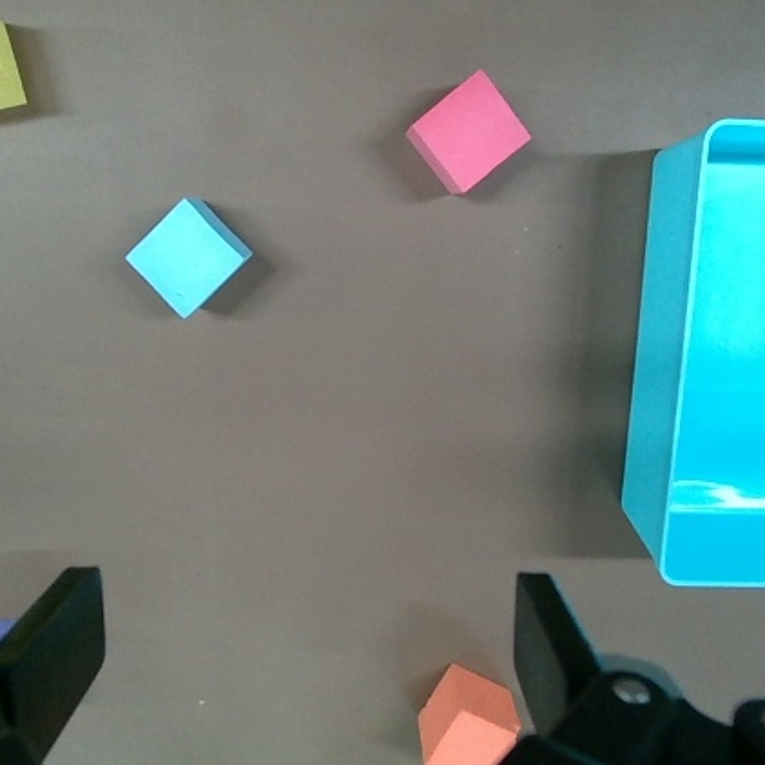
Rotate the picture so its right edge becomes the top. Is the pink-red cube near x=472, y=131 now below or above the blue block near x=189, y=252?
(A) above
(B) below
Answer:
A
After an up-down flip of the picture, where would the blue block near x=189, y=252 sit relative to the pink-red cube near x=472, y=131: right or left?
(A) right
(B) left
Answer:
B
